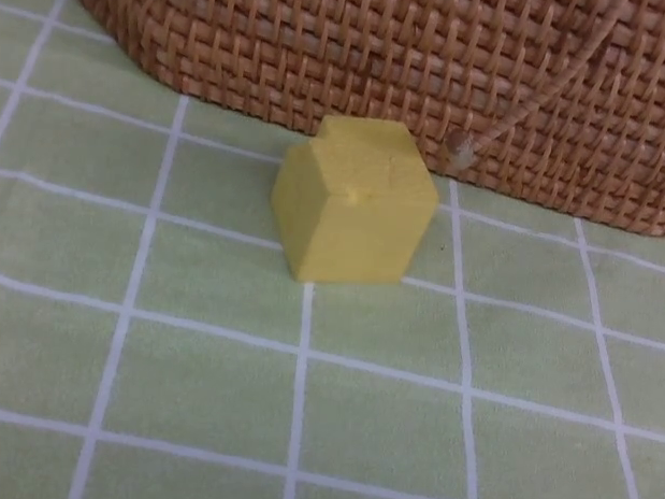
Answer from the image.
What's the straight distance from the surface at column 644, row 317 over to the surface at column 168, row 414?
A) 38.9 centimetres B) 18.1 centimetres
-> B)
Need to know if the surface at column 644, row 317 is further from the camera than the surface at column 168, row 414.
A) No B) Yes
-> B)
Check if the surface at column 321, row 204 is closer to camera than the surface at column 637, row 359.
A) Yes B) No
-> A)
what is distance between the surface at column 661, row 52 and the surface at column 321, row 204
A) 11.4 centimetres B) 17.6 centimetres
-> A)
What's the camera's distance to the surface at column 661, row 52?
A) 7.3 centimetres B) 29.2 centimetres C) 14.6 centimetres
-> B)
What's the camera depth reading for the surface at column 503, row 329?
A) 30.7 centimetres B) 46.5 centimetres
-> A)
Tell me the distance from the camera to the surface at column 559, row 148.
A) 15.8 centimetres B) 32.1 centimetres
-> B)
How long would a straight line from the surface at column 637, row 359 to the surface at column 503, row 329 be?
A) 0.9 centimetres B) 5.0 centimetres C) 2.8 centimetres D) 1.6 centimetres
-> B)
